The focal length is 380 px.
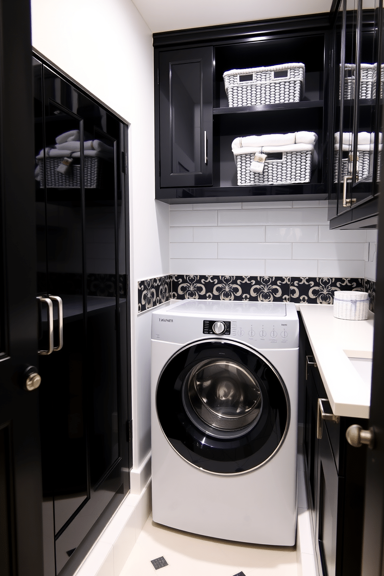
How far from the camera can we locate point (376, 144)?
36.9 inches

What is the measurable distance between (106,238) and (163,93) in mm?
998

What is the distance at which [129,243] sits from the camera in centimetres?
182

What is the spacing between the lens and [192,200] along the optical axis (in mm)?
2289

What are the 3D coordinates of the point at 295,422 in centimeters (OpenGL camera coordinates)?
(43, -56, -160)

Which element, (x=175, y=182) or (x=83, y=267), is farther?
(x=175, y=182)

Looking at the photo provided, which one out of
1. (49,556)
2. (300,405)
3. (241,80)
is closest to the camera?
(49,556)

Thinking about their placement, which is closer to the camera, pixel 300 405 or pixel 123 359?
pixel 123 359

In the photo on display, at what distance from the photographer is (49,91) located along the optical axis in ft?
3.86

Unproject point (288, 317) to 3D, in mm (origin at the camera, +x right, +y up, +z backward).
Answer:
(411, -125, -1638)

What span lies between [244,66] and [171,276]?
4.30 feet

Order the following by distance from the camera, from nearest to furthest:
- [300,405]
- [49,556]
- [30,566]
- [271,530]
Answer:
[30,566] → [49,556] → [271,530] → [300,405]

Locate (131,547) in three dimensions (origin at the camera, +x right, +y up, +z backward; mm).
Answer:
(-267, -1153, -1701)

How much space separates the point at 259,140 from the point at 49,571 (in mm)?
1958

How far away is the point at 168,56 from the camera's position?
2.05m

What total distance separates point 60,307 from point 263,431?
0.99 meters

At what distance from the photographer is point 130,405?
1840 mm

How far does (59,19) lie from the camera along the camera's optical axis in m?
1.19

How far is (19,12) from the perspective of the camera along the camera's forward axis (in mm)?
856

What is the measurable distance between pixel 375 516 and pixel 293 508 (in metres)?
1.14

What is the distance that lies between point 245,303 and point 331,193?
74cm

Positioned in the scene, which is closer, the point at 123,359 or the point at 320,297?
the point at 123,359

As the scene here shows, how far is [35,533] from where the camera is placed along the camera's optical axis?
95 centimetres
